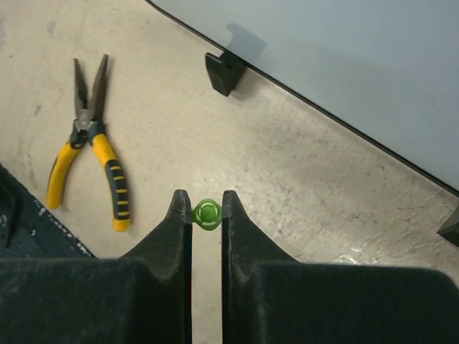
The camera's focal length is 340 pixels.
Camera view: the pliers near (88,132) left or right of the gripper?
left

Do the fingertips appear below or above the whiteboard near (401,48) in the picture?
below

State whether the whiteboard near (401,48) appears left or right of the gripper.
right

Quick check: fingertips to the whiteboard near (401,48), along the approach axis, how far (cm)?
about 7.6 cm

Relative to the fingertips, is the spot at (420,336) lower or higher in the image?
lower

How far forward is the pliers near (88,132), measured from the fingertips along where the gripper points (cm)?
about 14.1 cm

